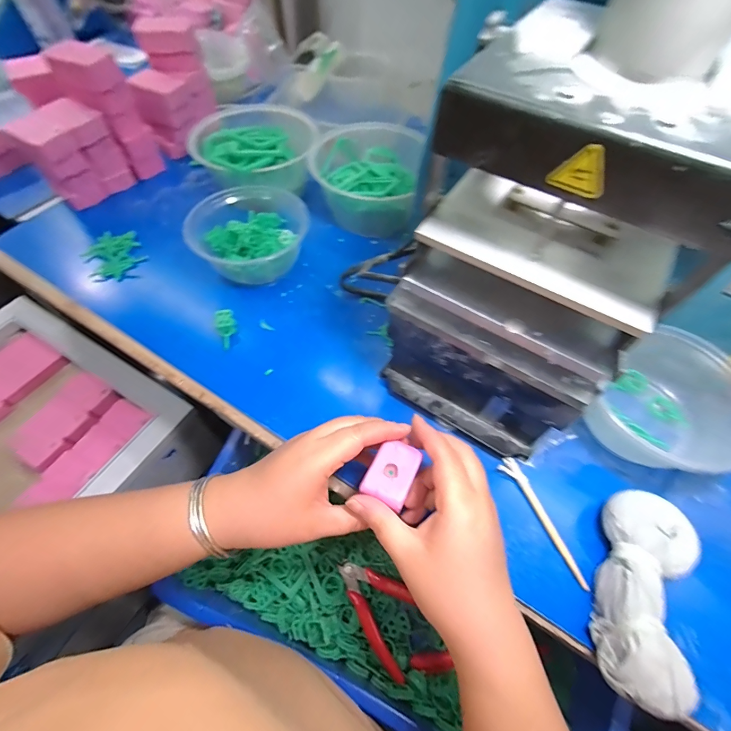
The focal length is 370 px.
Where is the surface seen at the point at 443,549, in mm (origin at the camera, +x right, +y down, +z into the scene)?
(47, 112, 221)

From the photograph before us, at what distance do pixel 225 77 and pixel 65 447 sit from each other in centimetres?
65.9

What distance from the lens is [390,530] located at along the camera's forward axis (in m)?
0.235

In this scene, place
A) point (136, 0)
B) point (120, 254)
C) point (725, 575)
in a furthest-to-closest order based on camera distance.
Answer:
point (136, 0) → point (120, 254) → point (725, 575)

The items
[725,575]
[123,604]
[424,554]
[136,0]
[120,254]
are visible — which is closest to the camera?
[424,554]

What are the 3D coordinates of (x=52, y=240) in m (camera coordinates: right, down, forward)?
(-0.494, -0.197, 0.576)

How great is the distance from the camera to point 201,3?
0.727 meters

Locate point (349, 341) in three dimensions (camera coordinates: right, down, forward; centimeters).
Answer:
(-1.9, -2.7, 41.9)

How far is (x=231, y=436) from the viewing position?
0.408 meters

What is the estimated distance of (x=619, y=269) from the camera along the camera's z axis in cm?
20.8

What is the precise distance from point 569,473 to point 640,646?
0.127 metres

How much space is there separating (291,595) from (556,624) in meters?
0.252

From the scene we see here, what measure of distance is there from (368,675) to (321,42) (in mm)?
955

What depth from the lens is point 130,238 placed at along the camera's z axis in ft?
1.538

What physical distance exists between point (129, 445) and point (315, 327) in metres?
0.304

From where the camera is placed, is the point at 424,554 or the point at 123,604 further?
the point at 123,604

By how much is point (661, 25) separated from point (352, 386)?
39.2cm

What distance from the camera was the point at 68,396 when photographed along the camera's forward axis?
1.776ft

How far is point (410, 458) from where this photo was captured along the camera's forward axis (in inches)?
10.29

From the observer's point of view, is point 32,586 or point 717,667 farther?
point 717,667

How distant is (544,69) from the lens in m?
0.165

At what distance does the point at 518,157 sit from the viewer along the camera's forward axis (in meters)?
0.166

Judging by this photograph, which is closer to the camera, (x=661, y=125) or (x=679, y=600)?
(x=661, y=125)
